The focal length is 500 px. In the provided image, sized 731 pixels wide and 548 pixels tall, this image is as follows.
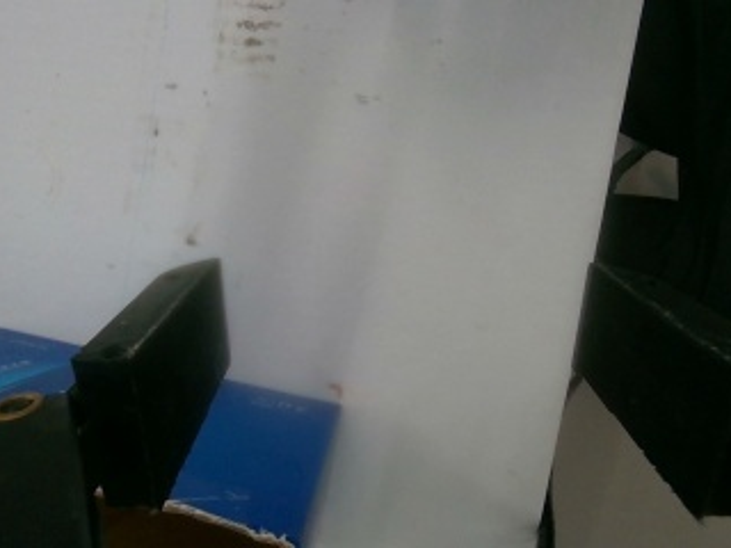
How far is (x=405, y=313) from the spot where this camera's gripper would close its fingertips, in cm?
20.6

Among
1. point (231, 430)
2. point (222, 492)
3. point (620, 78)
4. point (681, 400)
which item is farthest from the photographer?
point (620, 78)

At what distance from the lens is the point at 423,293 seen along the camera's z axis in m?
0.317

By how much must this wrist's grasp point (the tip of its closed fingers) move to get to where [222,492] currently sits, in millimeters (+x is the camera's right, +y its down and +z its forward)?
(-61, 75, 72)

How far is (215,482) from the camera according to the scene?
192 mm

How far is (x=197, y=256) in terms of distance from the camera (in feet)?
1.057

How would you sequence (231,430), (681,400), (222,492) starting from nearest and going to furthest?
(681,400) < (222,492) < (231,430)

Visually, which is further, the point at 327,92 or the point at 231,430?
the point at 327,92

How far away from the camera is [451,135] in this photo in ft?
1.034

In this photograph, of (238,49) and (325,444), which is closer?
(325,444)

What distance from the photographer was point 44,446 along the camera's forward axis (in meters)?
0.060

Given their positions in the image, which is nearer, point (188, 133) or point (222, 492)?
point (222, 492)

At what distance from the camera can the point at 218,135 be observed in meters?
0.320

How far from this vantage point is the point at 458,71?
0.314 m

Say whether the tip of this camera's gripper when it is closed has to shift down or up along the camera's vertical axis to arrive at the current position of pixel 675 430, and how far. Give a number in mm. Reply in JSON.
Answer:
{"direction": "down", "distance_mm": 17}

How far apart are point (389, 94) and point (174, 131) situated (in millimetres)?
142

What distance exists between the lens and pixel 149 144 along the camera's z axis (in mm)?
322

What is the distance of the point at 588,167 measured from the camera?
31.3cm

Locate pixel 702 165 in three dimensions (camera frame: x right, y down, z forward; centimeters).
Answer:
(29.1, -9.4, 43.4)

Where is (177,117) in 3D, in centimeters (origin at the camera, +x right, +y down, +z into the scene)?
(-12.4, -10.3, 32.1)

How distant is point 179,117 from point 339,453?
0.243 m

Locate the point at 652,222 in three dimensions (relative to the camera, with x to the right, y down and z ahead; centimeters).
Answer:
(25.8, -4.6, 45.1)

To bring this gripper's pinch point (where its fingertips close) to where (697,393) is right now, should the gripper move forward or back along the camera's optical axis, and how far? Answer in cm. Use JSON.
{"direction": "back", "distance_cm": 4.0}

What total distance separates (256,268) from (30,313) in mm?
159

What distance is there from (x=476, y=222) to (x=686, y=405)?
0.246m

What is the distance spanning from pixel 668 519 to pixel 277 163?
3.390 ft

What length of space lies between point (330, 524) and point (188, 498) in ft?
0.564
